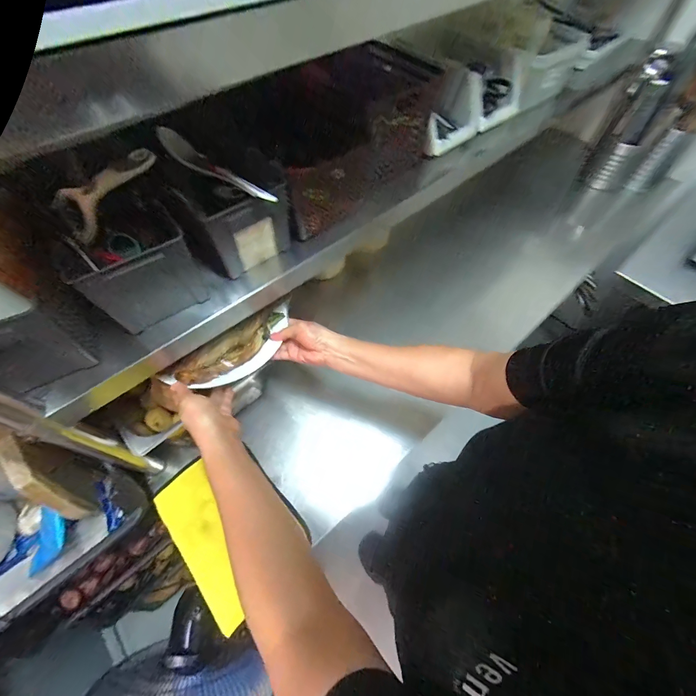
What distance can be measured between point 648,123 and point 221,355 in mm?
1506

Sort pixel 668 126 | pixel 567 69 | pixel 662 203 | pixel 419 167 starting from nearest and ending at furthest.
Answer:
pixel 419 167, pixel 567 69, pixel 668 126, pixel 662 203

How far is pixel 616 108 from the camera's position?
1.014 m

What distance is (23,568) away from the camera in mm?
574

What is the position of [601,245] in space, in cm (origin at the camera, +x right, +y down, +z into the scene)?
(106.7, -42.9, 132.6)

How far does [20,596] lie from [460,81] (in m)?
1.247

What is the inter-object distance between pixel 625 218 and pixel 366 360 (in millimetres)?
1372

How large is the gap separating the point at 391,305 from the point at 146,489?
1239 mm

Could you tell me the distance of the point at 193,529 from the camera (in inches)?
22.09

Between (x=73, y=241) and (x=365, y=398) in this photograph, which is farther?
(x=365, y=398)

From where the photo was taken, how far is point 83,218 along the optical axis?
1.343 feet

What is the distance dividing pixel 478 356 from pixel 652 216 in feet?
4.222

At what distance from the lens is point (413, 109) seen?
560mm

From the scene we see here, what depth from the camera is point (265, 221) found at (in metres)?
0.453

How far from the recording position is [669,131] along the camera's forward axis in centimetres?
102.4

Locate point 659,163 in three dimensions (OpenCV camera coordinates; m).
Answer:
(1.072, -0.636, 1.087)

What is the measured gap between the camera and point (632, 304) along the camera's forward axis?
0.850 m

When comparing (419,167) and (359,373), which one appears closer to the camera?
(359,373)

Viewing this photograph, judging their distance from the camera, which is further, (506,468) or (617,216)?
(617,216)

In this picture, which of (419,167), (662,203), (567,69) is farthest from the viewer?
(662,203)

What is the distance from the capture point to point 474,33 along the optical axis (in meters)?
0.679

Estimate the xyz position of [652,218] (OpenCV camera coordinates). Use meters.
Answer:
(1.113, -0.475, 1.155)

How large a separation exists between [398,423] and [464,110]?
2.300 feet
